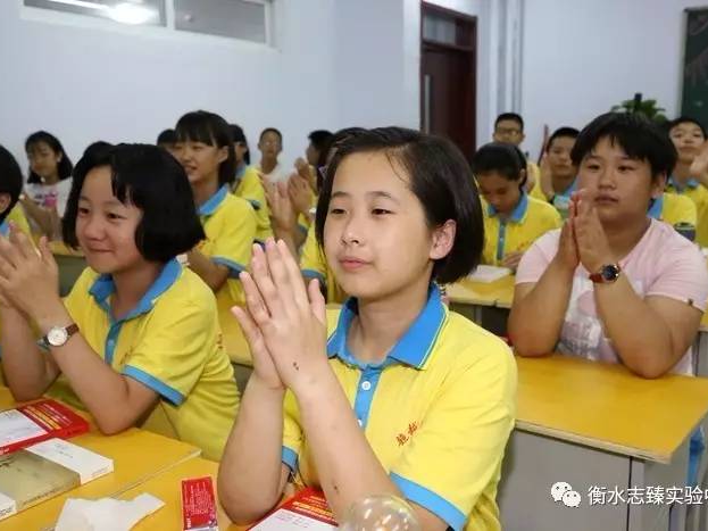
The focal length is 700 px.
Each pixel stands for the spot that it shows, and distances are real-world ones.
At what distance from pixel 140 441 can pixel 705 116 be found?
7229mm

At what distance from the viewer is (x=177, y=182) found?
1639 mm

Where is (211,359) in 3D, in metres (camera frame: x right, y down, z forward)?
(-0.34, 0.23, 1.69)

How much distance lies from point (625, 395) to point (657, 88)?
6.60m

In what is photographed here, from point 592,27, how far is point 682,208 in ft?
16.2

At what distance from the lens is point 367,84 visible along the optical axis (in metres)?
6.78

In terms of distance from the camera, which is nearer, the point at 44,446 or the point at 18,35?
the point at 44,446

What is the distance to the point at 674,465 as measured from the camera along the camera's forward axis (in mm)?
1535

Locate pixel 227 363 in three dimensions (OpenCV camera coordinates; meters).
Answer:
(-0.32, 0.25, 1.78)

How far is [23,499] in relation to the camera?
1135mm

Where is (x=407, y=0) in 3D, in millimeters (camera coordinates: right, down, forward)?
(507, -2510, 6587)

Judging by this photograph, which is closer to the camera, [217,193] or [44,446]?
[44,446]

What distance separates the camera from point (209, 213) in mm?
2929

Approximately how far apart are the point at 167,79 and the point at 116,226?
4077 millimetres

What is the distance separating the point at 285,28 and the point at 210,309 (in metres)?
5.11

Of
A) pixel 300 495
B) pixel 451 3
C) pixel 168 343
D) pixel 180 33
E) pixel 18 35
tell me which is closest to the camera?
pixel 300 495

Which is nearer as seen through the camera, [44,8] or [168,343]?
[168,343]

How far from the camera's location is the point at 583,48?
25.4 feet

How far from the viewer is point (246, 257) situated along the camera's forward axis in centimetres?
290

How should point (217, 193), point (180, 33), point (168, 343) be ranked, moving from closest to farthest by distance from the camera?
point (168, 343)
point (217, 193)
point (180, 33)

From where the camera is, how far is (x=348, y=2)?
263 inches

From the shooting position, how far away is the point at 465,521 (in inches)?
38.7

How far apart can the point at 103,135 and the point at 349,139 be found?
431 centimetres
